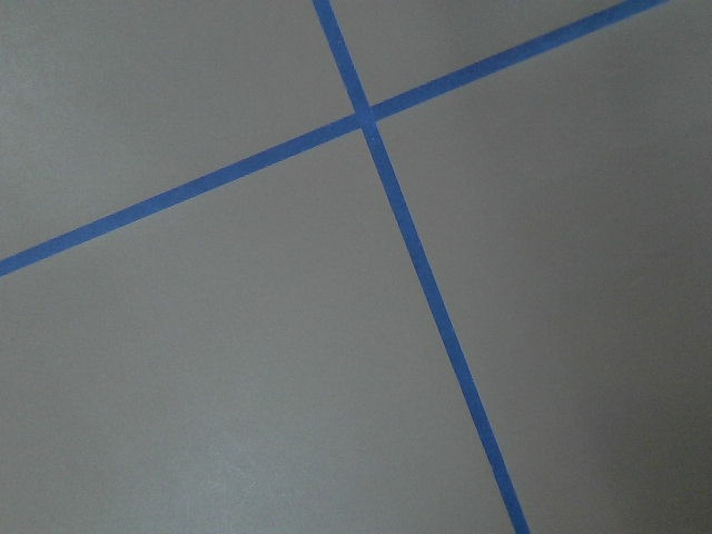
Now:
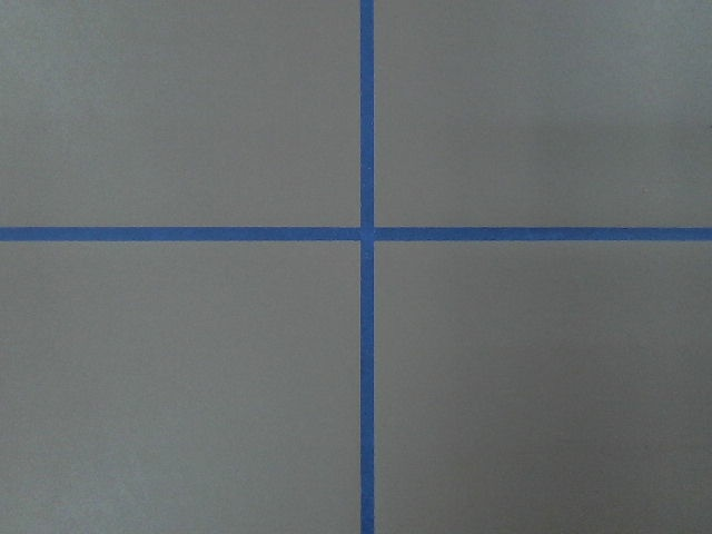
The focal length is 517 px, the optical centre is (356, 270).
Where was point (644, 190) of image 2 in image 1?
out of view
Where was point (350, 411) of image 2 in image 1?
[419, 309]
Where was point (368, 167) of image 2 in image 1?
[338, 42]
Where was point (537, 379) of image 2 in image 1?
[607, 202]
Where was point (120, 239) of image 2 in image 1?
[116, 227]
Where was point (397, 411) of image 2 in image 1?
[467, 291]
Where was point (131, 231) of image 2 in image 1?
[124, 214]
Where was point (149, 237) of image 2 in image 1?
[144, 213]
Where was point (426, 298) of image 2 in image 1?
[455, 162]
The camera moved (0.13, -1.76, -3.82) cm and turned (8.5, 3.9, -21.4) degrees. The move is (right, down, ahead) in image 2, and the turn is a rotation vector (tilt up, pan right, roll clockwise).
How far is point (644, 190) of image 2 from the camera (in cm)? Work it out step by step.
Same point in image 1: out of view, so can't triangulate
Depth ≈ 38.3 cm
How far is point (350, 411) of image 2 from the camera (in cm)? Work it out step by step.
Same point in image 1: (419, 309)
Lens distortion: small
Without the rotation = (419, 309) rotated by (-8.5, -3.9, 21.4) degrees = (352, 400)
Shift in y = 400 - 411 = -11 px
Pixels from centre = 400 - 270 = 130 px
Depth = (focal length * move down - pixels from centre * move ahead) / shift = (517 * (-1.76) - 130 * (-3.82)) / (-11) = (-909.92 - (-496.6)) / (-11) = -413.32 / (-11) = 37.6 cm
